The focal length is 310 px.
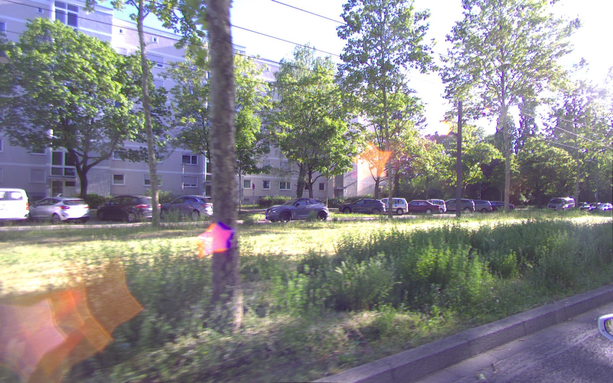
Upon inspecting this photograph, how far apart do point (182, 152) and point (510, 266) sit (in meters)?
39.7

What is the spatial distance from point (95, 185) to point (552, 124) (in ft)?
156

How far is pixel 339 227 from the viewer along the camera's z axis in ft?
41.8

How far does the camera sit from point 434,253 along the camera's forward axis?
4.51 m

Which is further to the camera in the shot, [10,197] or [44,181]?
[44,181]

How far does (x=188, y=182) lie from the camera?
39791 mm

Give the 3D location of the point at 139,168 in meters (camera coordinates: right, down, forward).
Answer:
(-19.80, -2.90, 36.75)

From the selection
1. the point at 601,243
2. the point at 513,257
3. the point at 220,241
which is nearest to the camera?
the point at 513,257

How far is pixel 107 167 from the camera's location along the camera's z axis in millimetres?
33628

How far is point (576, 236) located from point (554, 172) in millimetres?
53425

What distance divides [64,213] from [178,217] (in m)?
9.72

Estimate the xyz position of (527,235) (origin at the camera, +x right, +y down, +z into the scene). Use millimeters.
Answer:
(4429, 813, 6379)

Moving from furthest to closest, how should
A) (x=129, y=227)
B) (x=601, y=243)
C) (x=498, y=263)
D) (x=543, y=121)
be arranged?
(x=543, y=121)
(x=129, y=227)
(x=601, y=243)
(x=498, y=263)

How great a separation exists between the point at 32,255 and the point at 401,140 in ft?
109

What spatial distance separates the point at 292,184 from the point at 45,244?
4045cm

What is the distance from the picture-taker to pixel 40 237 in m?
8.63

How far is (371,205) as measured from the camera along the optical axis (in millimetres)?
29405

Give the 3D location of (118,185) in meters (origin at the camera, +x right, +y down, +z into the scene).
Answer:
(-21.60, -0.92, 35.63)

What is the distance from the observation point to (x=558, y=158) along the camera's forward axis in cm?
4829

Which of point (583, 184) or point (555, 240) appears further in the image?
point (583, 184)

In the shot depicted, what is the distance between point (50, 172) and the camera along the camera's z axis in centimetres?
3104

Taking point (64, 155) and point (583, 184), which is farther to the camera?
point (583, 184)

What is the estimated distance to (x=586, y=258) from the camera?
598 centimetres
